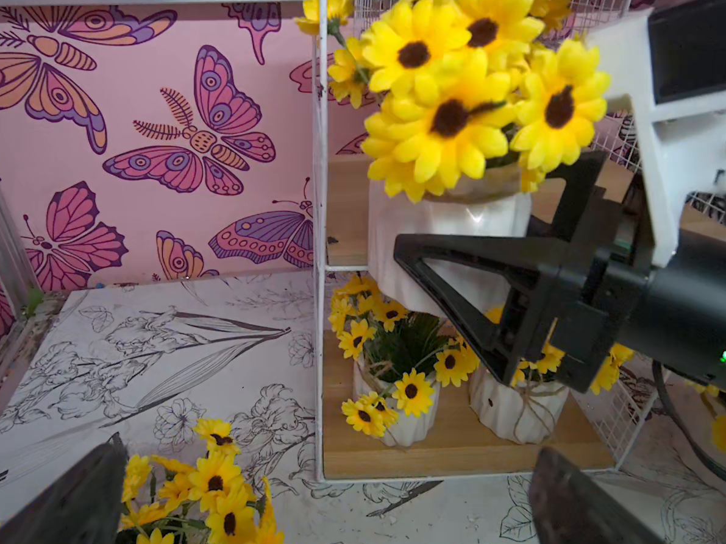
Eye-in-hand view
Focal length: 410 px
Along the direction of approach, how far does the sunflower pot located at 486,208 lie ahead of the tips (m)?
Close to 0.120 m.
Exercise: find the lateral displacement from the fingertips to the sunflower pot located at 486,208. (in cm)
For the sunflower pot located at 486,208: 7.7 cm to the right.
